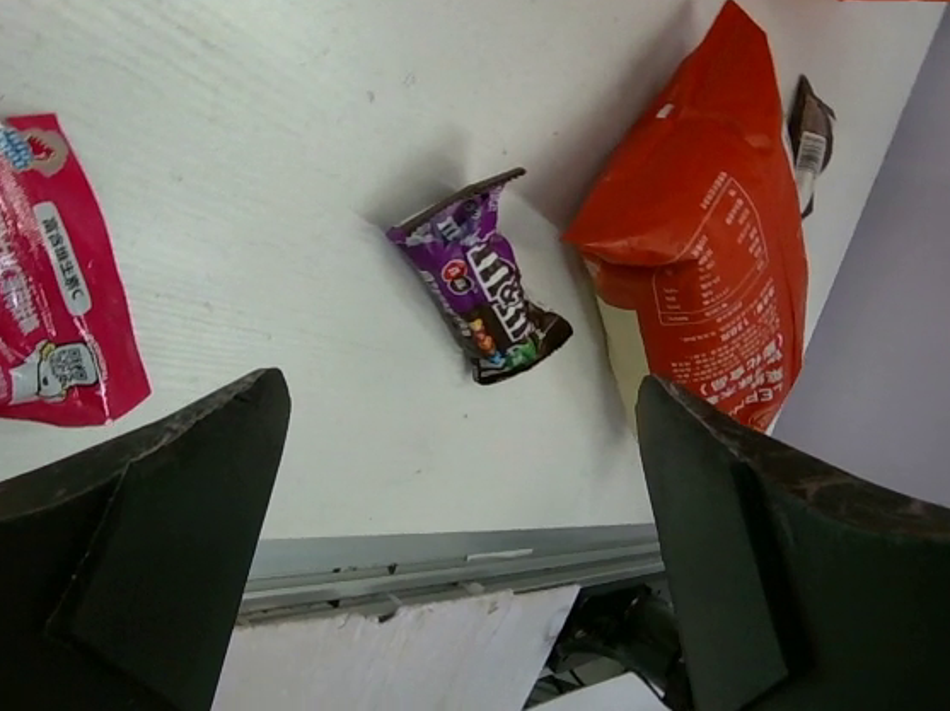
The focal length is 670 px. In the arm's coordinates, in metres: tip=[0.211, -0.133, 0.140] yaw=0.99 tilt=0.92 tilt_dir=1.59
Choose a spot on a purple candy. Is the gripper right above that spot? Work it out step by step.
Purple candy: pixel (486, 285)
Spot straight below the gripper: (199, 254)
Error right in the image ≈ 0.108 m
Error up in the image ≈ -0.035 m
Image right, in the arm's axes = (cos(yaw), sin(yaw)) = (cos(0.99), sin(0.99)) = (0.549, 0.836)
Image up, in the arm's axes = (-sin(yaw), cos(yaw)) = (-0.836, 0.549)
Move = error right * image right + error up * image up = 0.108 * (0.549, 0.836) + (-0.035) * (-0.836, 0.549) = (0.089, 0.071) m
Goal = tip + move = (0.211, -0.133) + (0.089, 0.071) = (0.300, -0.062) m
Distance to move = sqrt(0.089^2 + 0.071^2) = 0.114 m
Lined up (within 0.02 m)? 0.114 >= 0.02, so no
